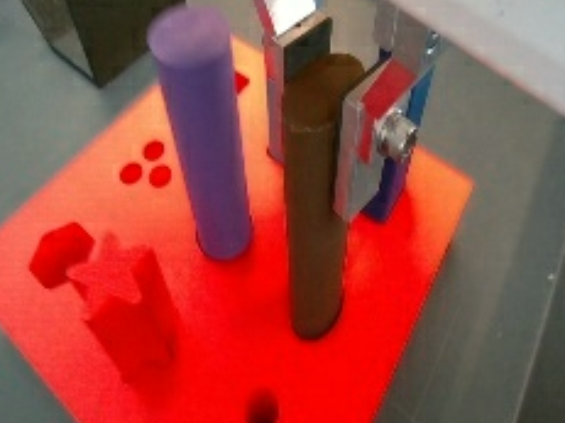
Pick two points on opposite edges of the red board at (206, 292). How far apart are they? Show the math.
True size ≈ 22.8 cm
Endpoints: (39, 194), (380, 395)
Size in pixels = √((380 - 39)² + (395 - 194)²) = 396 px
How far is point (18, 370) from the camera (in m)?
0.243
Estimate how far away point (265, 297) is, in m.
0.215
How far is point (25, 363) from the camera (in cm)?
24.5
